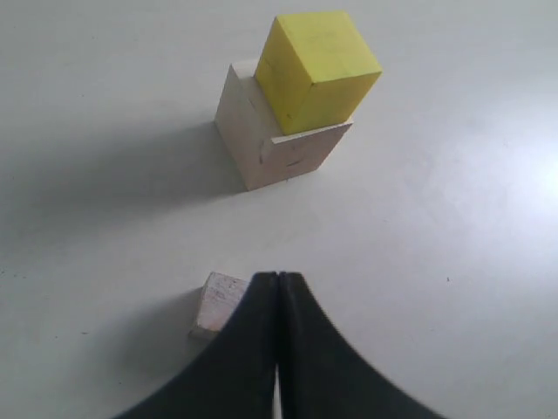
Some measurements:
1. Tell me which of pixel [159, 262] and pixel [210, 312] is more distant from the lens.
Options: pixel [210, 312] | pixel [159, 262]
pixel [159, 262]
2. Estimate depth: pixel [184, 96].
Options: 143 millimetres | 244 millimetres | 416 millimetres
416 millimetres
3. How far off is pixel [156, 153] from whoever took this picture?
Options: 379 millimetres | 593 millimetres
379 millimetres
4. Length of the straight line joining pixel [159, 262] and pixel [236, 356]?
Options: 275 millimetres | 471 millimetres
275 millimetres
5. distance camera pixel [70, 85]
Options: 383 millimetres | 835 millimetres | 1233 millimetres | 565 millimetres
383 millimetres
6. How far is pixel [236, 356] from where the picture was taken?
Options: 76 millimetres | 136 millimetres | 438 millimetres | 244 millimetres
76 millimetres
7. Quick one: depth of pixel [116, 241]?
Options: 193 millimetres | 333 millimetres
333 millimetres
